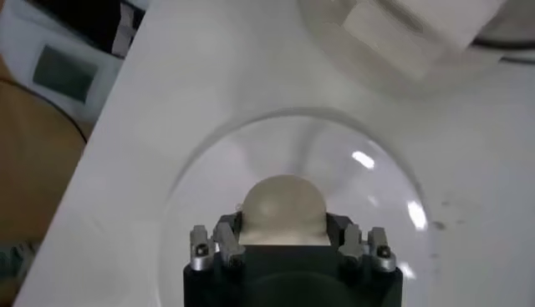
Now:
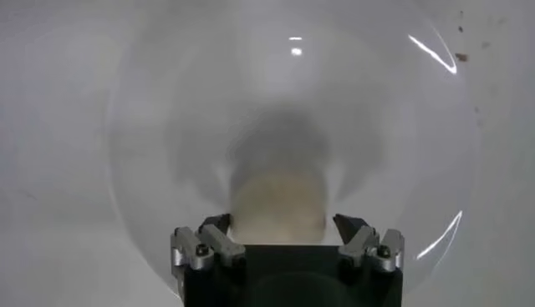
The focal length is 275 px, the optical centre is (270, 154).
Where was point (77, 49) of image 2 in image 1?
[165, 131]
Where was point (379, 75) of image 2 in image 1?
[371, 219]
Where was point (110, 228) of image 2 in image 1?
[140, 265]
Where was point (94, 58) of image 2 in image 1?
[173, 141]
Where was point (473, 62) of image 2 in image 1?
[448, 232]
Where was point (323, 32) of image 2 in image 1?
[340, 175]
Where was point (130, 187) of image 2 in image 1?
[165, 241]
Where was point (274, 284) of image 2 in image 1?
on the gripper
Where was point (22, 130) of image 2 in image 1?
[109, 175]
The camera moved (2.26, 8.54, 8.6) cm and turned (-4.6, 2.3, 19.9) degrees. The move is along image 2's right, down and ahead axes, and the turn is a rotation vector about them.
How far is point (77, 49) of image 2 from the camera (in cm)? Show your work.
Match in image 1: (165, 131)
Lens distortion: small
Without the rotation = (165, 131) rotated by (4.6, -2.3, -19.9) degrees = (146, 148)
Shift in y = 148 - 49 = 99 px
Pixels from centre = 148 - 154 = -6 px
Depth = (focal length · move down - pixels from centre · move ahead) / shift = (275 · 8.54 - (-6) · 8.6) / 99 = (2348.5 - (-51.6)) / 99 = 2400.1 / 99 = 24.2 cm
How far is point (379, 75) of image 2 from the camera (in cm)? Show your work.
Match in image 1: (371, 219)
Lens distortion: small
Without the rotation = (371, 219) rotated by (4.6, -2.3, -19.9) degrees = (370, 161)
Shift in y = 161 - 75 = 86 px
Pixels from centre = 161 - 154 = 7 px
Depth = (focal length · move down - pixels from centre · move ahead) / shift = (275 · 8.54 - 7 · 8.6) / 86 = (2348.5 - 60.2) / 86 = 2288.3 / 86 = 26.6 cm
